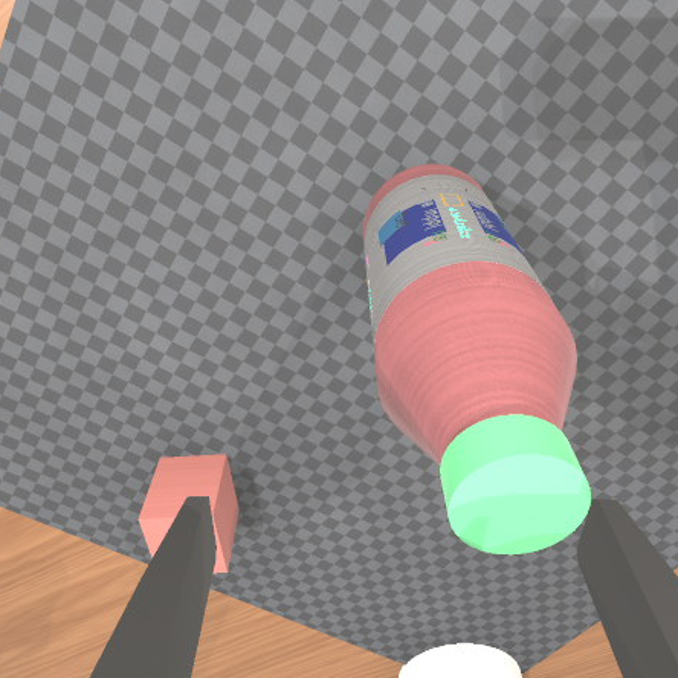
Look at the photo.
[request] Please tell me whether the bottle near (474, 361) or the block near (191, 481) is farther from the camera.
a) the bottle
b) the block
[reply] b
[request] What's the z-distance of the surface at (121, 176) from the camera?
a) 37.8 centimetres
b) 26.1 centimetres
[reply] b
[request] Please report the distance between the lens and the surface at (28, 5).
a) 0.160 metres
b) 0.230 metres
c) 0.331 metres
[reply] b
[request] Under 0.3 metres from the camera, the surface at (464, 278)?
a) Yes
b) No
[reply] a
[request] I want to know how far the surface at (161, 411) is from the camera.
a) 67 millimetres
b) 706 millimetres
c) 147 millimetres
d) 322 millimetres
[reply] d
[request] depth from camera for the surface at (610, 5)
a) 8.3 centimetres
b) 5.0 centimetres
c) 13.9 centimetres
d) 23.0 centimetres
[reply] d
